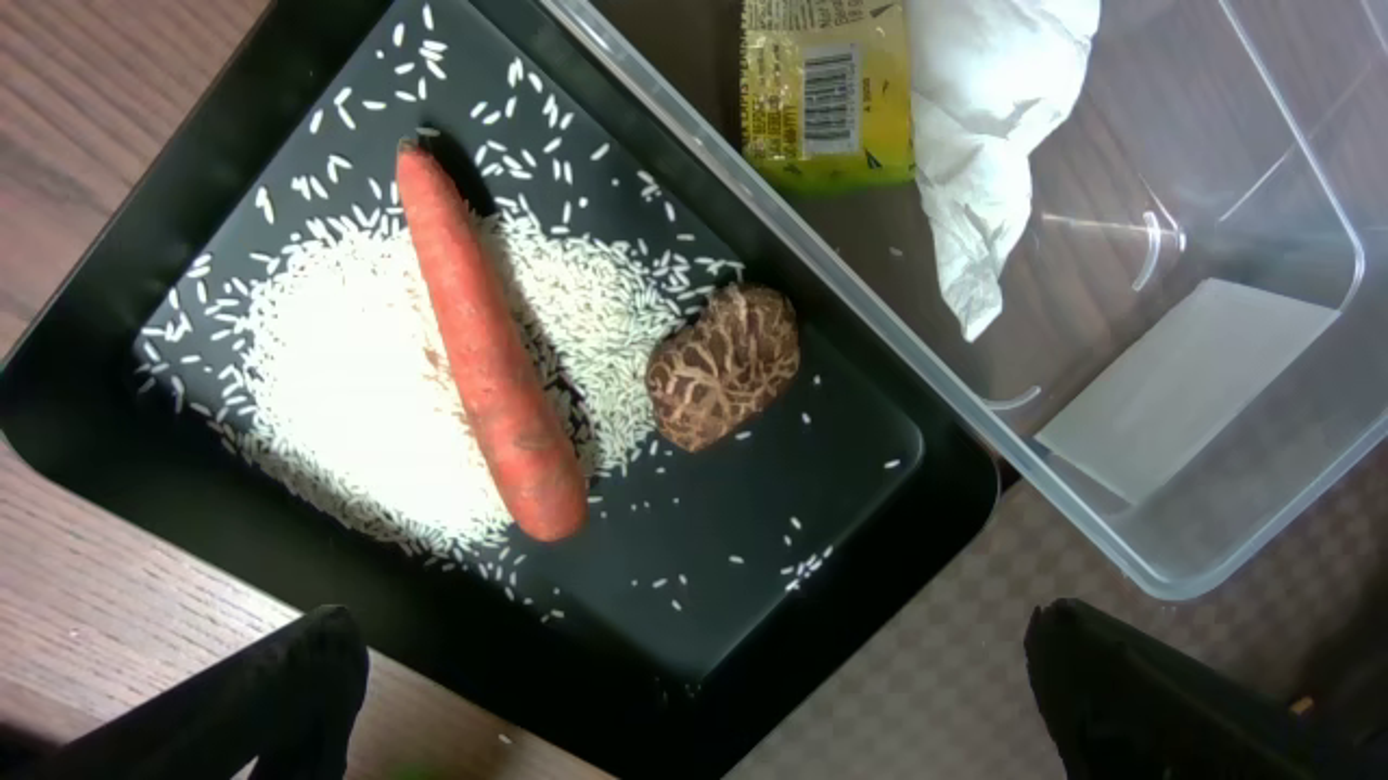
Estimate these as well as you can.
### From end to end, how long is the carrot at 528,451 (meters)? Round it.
That's around 0.13 meters.

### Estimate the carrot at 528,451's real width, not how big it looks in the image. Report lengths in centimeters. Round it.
It measures about 2 centimeters.

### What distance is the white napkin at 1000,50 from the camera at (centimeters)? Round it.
22 centimeters or so.

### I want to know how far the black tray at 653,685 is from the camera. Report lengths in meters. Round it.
Its depth is about 0.31 meters.

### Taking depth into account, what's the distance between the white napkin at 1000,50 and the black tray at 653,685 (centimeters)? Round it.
They're about 28 centimeters apart.

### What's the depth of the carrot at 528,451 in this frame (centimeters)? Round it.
Its depth is about 23 centimeters.

